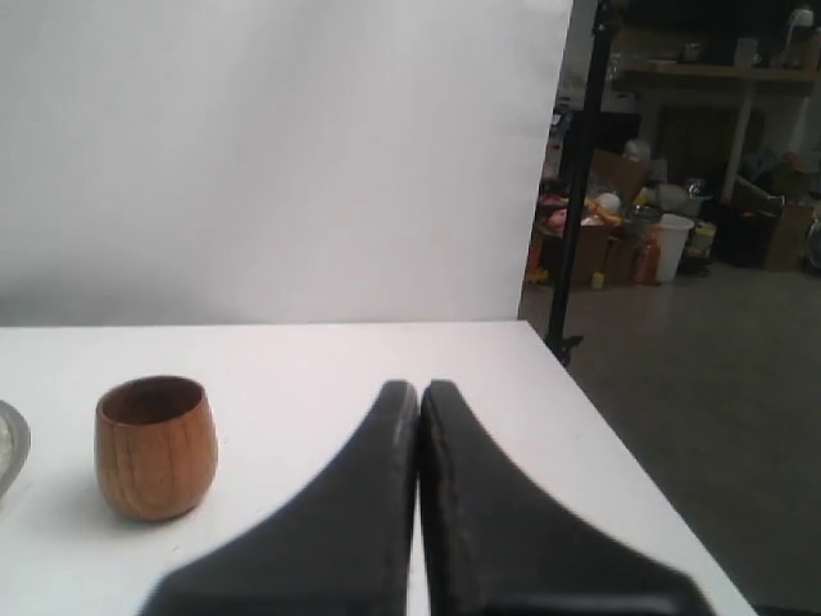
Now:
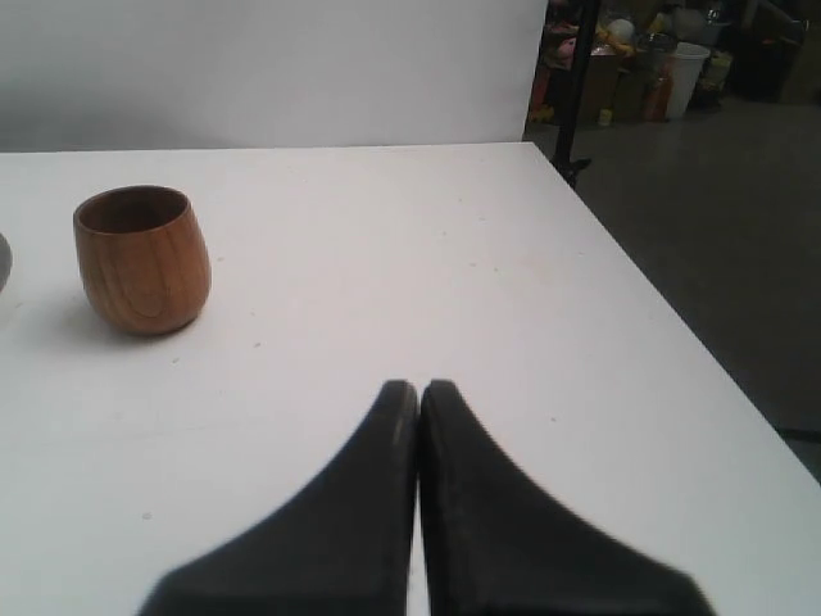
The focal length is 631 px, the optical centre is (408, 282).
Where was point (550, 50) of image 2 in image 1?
[543, 220]
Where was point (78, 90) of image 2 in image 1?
[108, 269]
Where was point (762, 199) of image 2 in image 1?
[757, 364]
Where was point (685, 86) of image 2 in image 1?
[672, 253]
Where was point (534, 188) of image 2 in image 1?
[528, 368]
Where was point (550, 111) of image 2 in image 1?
[545, 273]
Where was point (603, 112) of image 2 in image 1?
[596, 275]
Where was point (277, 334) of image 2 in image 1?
hidden
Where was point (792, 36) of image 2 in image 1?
[770, 210]
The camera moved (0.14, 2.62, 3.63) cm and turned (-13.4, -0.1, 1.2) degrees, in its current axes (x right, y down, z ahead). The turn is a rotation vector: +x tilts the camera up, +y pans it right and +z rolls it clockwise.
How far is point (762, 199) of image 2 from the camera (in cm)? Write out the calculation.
In image 1: (757, 364)
Lens distortion: small
Corrected for the turn = (757, 364) rotated by (13.4, 0.1, -1.2) degrees = (758, 208)
Parallax in y = 208 - 199 = 9 px, too small to triangulate
Estimated depth ~ 250.0 cm
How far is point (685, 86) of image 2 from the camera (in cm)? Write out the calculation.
In image 1: (672, 253)
Lens distortion: small
Corrected for the turn = (672, 253) rotated by (13.4, 0.1, -1.2) degrees = (682, 95)
Parallax in y = 95 - 86 = 9 px, too small to triangulate
Estimated depth ~ 323.9 cm
